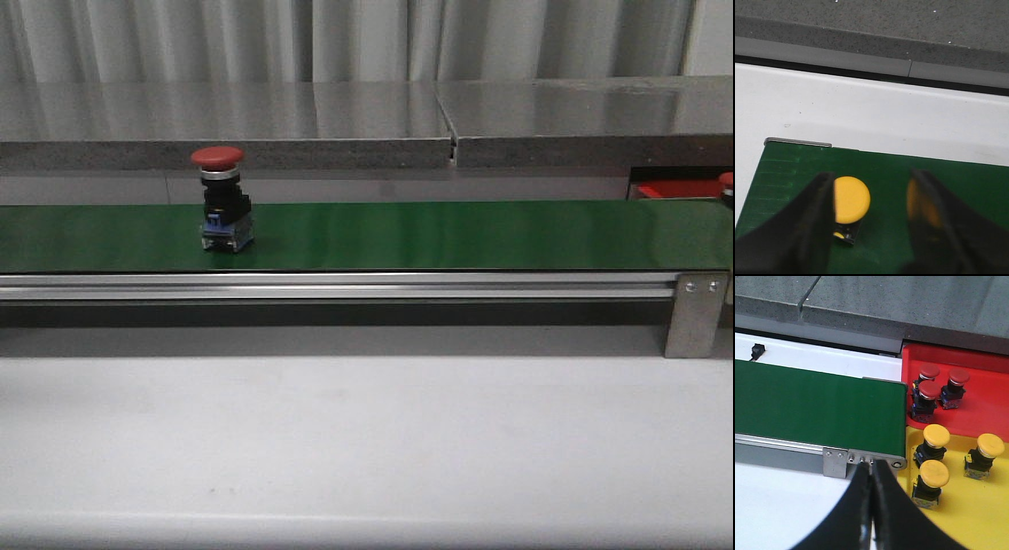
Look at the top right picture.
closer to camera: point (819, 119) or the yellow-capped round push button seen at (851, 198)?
The yellow-capped round push button seen at (851, 198), it seems.
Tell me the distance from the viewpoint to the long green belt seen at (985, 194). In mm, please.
It's 312 mm away.
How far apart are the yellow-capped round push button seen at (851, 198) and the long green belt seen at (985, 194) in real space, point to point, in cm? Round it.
roughly 16 cm
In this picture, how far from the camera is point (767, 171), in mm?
Depth: 309 mm.
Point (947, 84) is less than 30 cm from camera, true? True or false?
false
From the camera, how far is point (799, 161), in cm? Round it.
Close to 32 cm.
